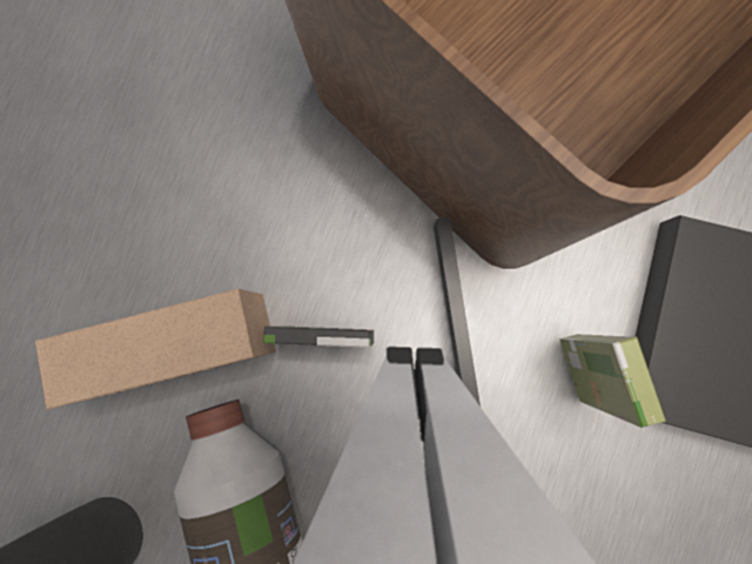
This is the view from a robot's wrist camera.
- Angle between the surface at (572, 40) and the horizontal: 0 degrees
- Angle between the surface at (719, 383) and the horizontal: 0 degrees
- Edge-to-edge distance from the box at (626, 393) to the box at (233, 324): 18 centimetres
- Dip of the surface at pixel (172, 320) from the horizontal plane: 0 degrees
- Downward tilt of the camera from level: 84 degrees
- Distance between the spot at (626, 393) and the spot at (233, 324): 20 centimetres
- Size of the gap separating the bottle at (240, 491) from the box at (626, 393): 18 centimetres
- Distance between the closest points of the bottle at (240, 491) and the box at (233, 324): 2 centimetres
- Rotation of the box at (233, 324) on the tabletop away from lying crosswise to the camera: 14 degrees
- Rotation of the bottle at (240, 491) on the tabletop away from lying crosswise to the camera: 73 degrees
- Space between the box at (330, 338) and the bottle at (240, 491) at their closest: 4 centimetres
